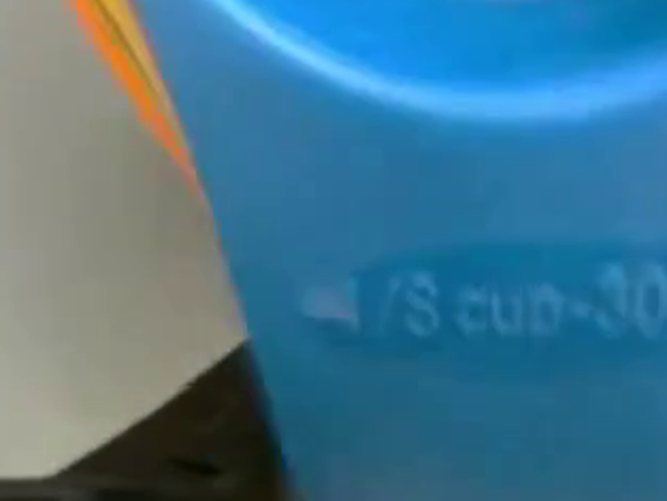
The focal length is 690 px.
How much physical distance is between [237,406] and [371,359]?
17 millimetres

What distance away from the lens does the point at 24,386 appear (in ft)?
0.552

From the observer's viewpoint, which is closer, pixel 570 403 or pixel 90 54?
pixel 570 403

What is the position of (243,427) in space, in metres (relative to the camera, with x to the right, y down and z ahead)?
(-0.008, 0.017, 0.068)

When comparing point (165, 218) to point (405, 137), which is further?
point (165, 218)

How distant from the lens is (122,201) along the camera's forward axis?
0.149 m

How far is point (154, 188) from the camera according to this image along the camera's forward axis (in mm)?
146

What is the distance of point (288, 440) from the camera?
69 millimetres

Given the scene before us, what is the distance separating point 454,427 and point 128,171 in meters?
0.104

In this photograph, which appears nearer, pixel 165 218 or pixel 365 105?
pixel 365 105

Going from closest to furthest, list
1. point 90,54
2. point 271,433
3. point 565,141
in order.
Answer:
point 565,141 → point 271,433 → point 90,54

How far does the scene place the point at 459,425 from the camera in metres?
0.063

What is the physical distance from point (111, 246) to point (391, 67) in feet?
0.368

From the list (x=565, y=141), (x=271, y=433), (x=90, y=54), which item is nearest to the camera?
(x=565, y=141)

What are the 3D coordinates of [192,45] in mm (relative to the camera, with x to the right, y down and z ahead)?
(-11, -16, 54)

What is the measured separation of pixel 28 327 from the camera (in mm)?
163

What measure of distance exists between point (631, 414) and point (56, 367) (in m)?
0.139

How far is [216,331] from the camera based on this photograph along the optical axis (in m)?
0.151

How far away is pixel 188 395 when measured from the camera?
7.4cm

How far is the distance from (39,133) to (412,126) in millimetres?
119

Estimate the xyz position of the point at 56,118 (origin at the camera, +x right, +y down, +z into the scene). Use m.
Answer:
(-0.058, -0.028, 0.148)

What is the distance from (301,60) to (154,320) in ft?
0.368

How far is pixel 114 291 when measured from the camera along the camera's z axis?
0.155 metres
